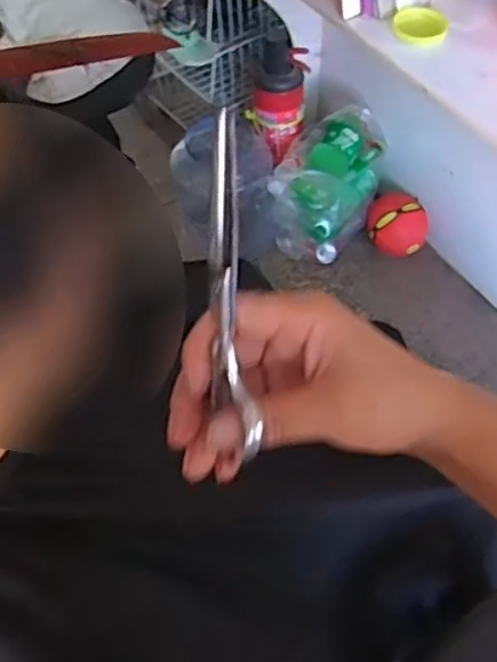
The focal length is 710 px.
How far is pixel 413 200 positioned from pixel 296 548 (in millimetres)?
1226

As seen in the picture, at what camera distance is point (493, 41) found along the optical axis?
1.13 metres

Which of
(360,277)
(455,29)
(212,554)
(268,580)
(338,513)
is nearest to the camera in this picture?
(212,554)

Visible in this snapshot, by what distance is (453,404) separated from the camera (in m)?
0.32

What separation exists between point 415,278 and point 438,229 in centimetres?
14.6

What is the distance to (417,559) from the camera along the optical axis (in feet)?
2.74

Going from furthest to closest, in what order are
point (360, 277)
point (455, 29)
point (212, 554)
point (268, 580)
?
1. point (360, 277)
2. point (455, 29)
3. point (268, 580)
4. point (212, 554)

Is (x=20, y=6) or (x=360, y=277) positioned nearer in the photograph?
(x=20, y=6)

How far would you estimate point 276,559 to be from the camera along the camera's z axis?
2.316ft

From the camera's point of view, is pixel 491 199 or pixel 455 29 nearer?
pixel 455 29

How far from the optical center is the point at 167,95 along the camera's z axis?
214.2cm

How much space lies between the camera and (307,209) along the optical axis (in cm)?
166.2

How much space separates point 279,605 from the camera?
2.268ft

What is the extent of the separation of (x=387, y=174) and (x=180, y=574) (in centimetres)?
145.6

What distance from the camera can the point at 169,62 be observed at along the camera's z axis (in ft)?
6.66

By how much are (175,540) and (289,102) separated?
134.4 centimetres

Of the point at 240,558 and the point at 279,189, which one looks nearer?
the point at 240,558

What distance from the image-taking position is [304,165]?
5.474 feet

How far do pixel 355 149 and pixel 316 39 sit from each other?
1.209 feet

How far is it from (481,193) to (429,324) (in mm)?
329

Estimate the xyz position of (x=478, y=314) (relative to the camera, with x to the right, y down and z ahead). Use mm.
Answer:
(551, -42, 1675)

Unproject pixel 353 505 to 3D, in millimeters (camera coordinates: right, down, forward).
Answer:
(120, 195, 818)

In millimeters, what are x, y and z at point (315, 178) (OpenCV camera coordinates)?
(162, -365, 1664)
